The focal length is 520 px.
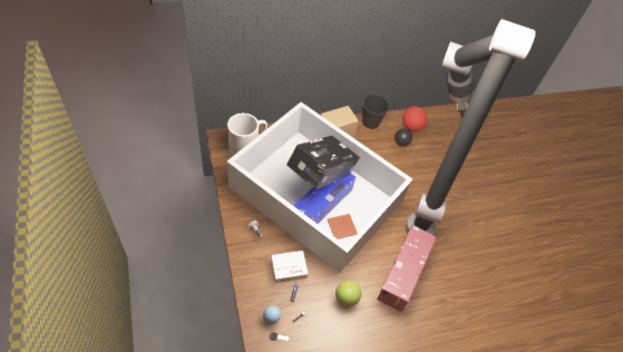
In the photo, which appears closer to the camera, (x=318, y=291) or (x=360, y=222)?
(x=318, y=291)

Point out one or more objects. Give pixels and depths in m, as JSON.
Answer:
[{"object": "box", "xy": [407, 269], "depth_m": 1.313}, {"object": "tile", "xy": [342, 226], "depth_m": 1.441}]

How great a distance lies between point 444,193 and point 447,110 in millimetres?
546

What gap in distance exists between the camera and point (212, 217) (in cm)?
226.4

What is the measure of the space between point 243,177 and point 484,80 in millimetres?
657

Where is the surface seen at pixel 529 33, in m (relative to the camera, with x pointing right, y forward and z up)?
(0.419, 0.984, 0.273)

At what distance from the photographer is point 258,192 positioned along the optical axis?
1387mm

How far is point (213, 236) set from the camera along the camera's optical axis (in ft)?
7.26

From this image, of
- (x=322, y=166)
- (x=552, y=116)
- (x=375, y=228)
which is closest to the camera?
(x=322, y=166)

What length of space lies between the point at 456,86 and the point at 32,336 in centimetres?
105.1

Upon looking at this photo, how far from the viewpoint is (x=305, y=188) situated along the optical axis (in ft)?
4.95

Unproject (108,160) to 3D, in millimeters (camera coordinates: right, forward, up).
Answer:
(-891, 2381, 65)

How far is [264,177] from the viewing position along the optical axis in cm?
151.7

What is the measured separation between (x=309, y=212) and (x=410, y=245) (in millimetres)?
281

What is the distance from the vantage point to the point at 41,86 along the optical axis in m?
1.22

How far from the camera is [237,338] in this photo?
77.71 inches

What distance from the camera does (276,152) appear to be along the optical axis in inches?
62.02

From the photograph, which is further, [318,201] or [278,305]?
[318,201]
